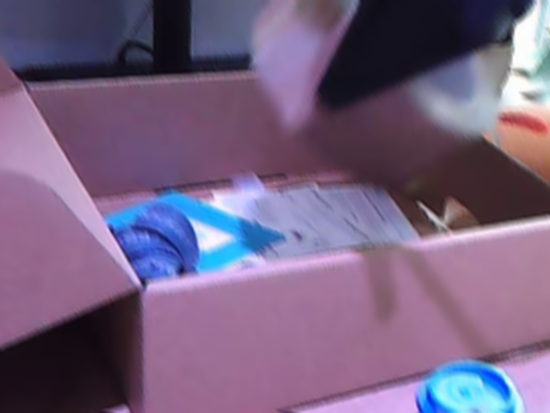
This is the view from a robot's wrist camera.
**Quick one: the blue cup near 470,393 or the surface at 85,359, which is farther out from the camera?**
surface at 85,359

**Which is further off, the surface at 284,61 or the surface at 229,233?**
surface at 229,233

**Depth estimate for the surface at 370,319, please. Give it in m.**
0.346

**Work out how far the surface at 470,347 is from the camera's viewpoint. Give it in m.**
0.380

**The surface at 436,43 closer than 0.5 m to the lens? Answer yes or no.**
yes

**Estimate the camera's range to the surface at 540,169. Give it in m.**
0.554

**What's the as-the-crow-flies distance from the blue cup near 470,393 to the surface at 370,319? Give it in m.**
0.058

